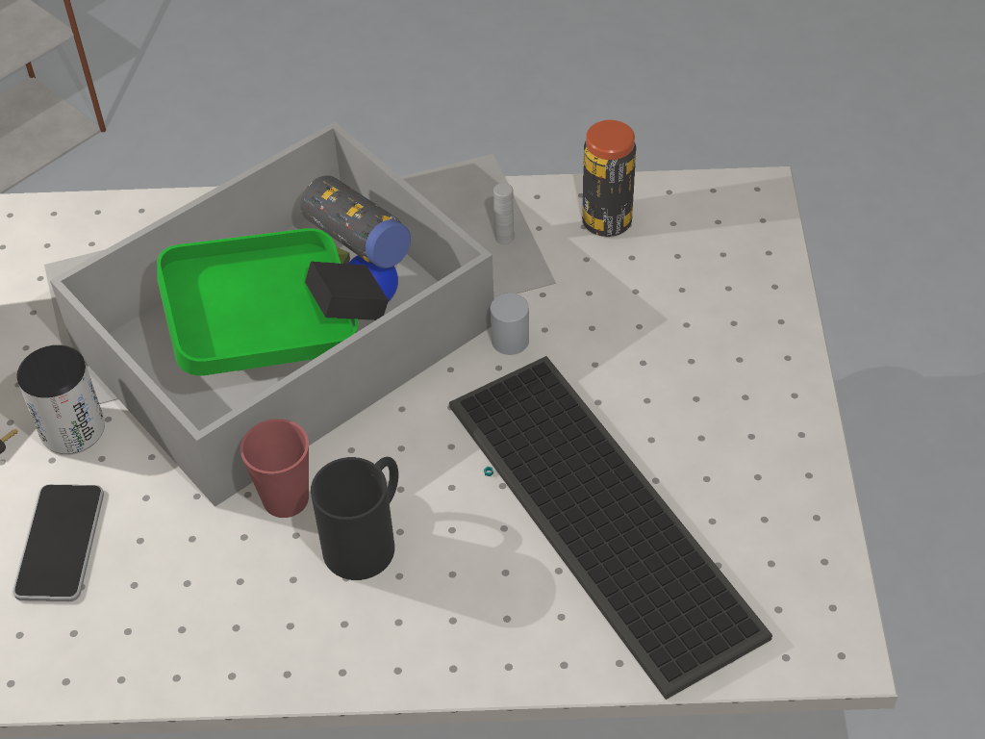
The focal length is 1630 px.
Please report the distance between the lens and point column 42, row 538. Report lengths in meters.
1.75
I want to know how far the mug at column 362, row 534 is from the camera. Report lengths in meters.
1.66
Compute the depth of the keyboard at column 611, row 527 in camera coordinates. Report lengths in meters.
1.73
